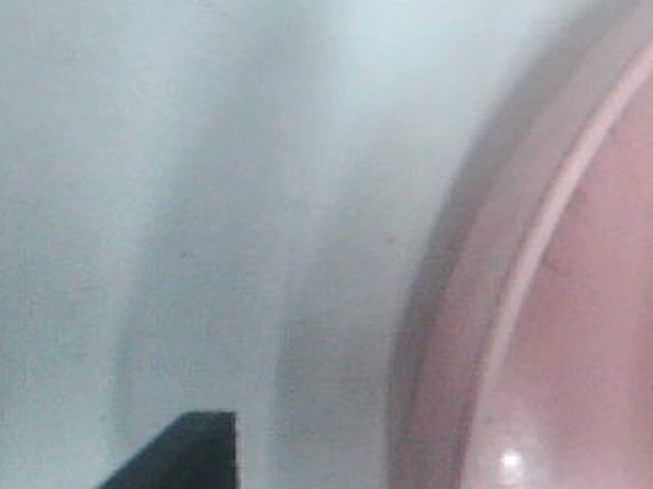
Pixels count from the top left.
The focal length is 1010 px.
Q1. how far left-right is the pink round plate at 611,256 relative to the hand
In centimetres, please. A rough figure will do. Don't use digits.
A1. three centimetres to the right

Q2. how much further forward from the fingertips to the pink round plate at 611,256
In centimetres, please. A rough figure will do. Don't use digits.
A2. seven centimetres

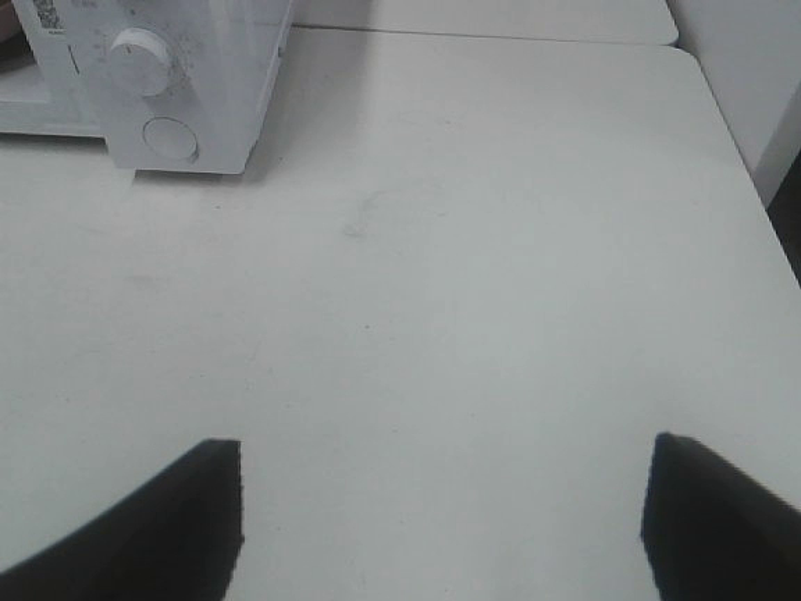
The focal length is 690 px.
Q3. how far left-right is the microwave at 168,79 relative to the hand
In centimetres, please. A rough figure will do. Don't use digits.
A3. sixteen centimetres to the left

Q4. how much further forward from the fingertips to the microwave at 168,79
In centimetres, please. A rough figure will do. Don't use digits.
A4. thirty-six centimetres

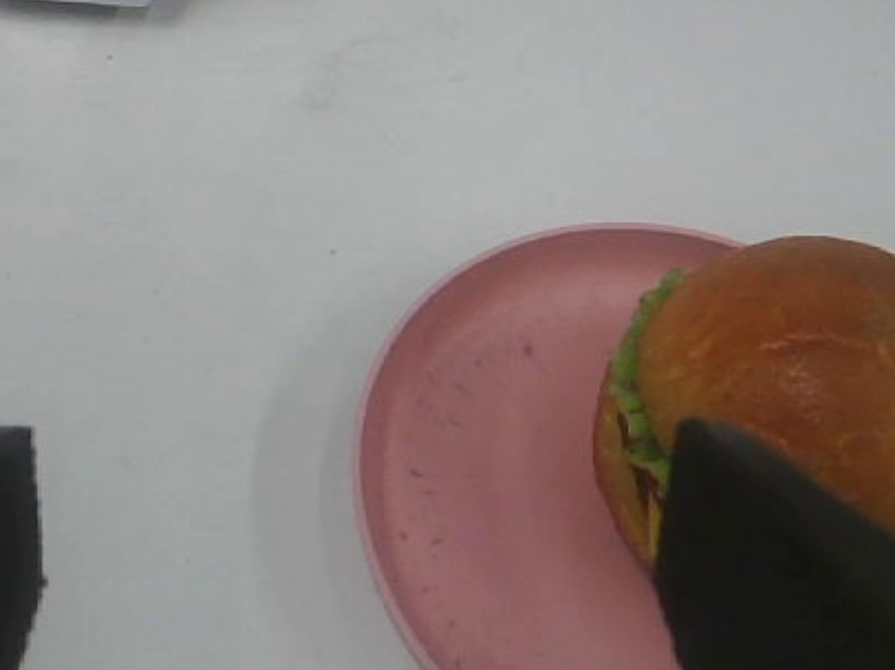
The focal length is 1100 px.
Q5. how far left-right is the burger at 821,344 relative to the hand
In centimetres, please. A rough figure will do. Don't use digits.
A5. thirteen centimetres to the right

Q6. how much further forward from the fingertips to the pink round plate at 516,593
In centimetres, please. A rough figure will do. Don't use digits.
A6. nineteen centimetres

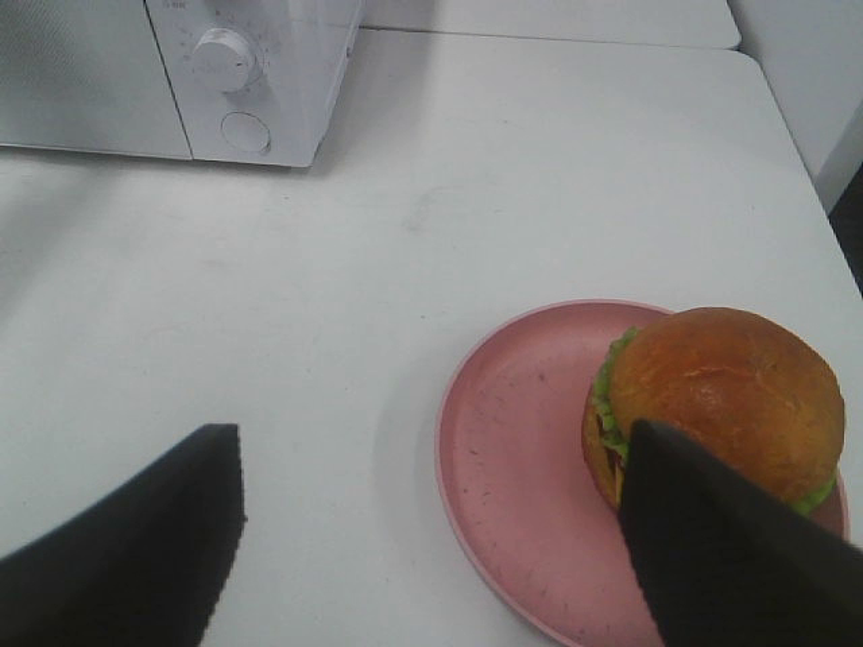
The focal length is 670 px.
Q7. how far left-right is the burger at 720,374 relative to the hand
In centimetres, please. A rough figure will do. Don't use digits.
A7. thirteen centimetres to the right

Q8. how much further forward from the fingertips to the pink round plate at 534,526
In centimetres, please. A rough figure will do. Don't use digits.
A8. nineteen centimetres

